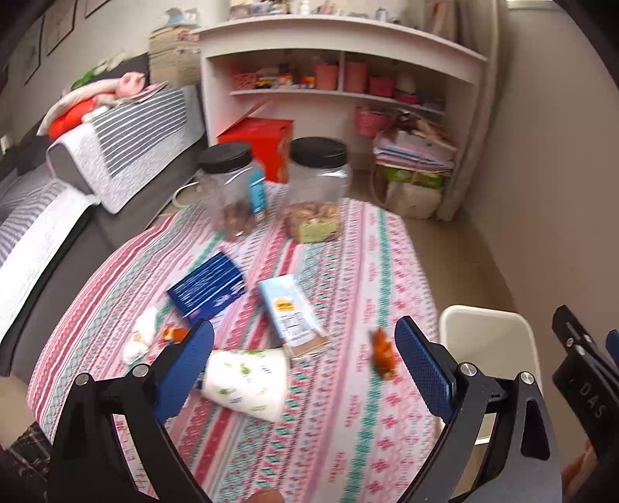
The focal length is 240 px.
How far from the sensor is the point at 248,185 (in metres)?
0.371

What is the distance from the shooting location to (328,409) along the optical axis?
9.07 inches

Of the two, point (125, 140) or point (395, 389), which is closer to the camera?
point (395, 389)

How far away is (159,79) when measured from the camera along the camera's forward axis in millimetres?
699

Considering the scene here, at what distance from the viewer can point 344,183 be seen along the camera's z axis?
0.357 metres

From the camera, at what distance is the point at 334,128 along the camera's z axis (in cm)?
110.7

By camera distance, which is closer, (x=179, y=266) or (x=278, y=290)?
(x=278, y=290)

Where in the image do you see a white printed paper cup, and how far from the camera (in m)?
[245,382], 0.200 m

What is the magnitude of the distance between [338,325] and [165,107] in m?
1.008

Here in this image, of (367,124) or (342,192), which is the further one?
(367,124)

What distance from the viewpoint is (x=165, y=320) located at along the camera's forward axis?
0.302 meters

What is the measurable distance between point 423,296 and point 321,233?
0.206 m

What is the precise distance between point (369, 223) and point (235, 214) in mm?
260

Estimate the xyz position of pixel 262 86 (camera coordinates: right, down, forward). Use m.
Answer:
(-0.188, -0.761, 0.861)

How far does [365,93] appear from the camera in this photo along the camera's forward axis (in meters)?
0.853

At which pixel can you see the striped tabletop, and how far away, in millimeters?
(347, 437), 205 millimeters

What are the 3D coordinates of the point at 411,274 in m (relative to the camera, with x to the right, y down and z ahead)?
(0.185, 0.032, 0.382)

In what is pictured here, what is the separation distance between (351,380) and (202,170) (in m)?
0.374

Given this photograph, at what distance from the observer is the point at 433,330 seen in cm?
30.4
